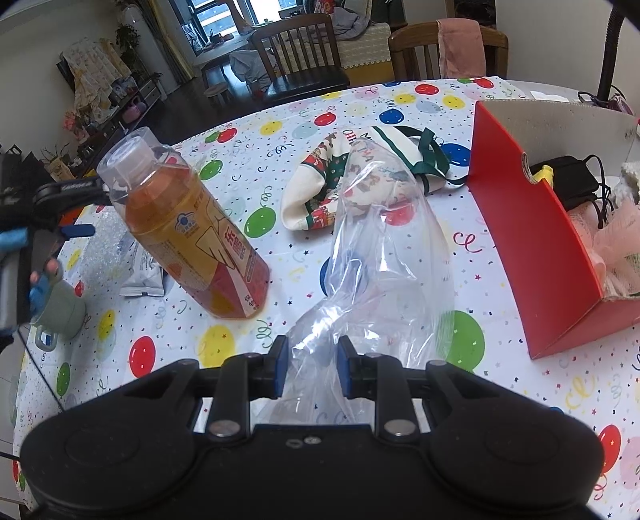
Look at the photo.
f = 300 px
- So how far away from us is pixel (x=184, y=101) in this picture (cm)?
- 304.4cm
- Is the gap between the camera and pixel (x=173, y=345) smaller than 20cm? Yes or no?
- No
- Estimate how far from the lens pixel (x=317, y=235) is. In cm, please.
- 30.1cm
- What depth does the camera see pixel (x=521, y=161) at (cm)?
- 16.2cm
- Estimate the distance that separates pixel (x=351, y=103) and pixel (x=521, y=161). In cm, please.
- 35.6cm
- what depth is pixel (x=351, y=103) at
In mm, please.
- 440mm
